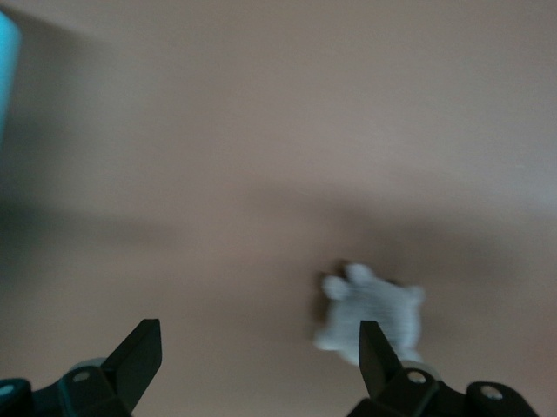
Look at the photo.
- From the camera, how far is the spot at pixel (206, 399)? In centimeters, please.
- 37.5 centimeters
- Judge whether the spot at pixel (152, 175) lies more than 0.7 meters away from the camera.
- no
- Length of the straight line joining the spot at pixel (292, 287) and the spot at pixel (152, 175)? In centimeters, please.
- 18.5 centimeters
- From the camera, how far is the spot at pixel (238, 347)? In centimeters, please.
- 37.0 centimeters
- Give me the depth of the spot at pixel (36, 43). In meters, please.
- 0.273 meters
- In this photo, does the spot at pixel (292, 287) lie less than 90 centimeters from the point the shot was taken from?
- yes
